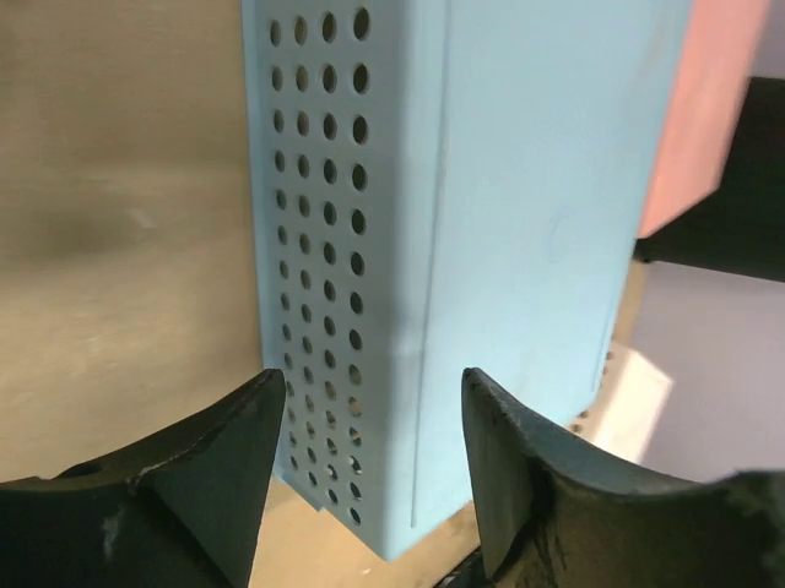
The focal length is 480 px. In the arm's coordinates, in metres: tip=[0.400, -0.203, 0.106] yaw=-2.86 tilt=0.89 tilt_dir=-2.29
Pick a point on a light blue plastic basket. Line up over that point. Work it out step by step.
Light blue plastic basket: pixel (454, 152)
Spot straight below the gripper: (227, 300)
Error right in the image ≈ 0.038 m
Error up in the image ≈ 0.065 m
Image right, in the arm's axes = (cos(yaw), sin(yaw)) = (cos(-2.86), sin(-2.86)) = (-0.961, -0.278)
Image up, in the arm's axes = (-sin(yaw), cos(yaw)) = (0.278, -0.961)
Move = error right · image right + error up · image up = 0.038 · (-0.961, -0.278) + 0.065 · (0.278, -0.961) = (-0.018, -0.073) m
Goal = tip + move = (0.400, -0.203) + (-0.018, -0.073) = (0.382, -0.276) m
Length of the move = √((-0.018)² + (-0.073)²) = 0.075 m
Lined up before the move (within 0.02 m)? 0.075 ≥ 0.02, so no
